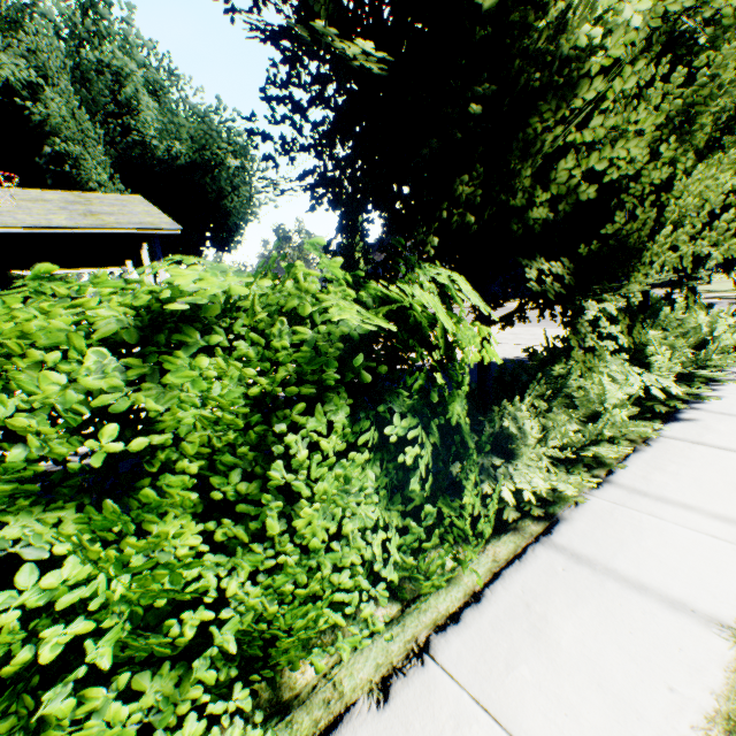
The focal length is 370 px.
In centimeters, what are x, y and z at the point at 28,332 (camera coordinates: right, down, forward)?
(-103, -11, 112)

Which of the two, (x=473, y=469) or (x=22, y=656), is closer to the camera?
(x=22, y=656)

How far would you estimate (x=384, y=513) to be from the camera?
84.0 inches

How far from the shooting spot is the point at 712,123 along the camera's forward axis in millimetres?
3260

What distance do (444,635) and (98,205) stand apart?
15808 millimetres

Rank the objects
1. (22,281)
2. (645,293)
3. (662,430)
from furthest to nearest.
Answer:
(645,293) > (662,430) > (22,281)

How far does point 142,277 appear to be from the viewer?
135cm

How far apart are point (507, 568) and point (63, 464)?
294 centimetres

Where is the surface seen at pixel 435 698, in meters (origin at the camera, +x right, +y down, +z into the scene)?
(0.34, 1.70, 1.89)

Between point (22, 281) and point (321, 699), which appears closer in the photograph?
point (22, 281)

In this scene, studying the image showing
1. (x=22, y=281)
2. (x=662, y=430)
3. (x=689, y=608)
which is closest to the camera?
(x=22, y=281)

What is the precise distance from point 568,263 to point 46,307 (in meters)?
3.03

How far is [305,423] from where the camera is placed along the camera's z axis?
5.35 ft

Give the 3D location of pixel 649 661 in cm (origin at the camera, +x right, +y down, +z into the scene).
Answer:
(150, 156, 196)

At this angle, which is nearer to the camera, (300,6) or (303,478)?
(303,478)

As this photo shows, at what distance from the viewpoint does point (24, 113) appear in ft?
61.2

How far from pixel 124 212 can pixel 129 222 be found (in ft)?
5.60

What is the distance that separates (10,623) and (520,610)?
250 cm

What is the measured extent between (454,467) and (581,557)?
1090 millimetres

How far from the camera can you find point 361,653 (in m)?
2.15

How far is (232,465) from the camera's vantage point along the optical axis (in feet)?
5.35

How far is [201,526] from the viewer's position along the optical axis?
161 cm

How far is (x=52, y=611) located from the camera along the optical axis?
4.06 ft
